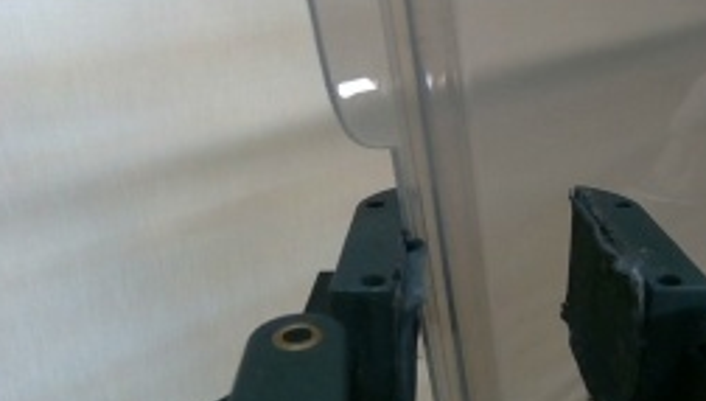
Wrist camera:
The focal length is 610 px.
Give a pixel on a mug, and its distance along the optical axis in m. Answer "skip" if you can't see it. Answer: skip
